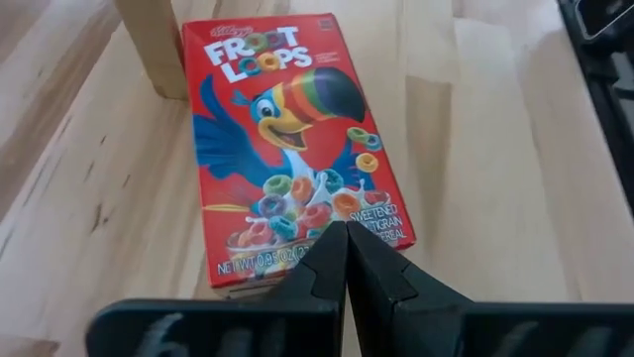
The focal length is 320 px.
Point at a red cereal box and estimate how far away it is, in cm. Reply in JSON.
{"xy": [295, 173], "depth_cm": 12.4}
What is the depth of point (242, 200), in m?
0.117
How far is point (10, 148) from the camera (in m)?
0.154
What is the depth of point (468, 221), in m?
0.168
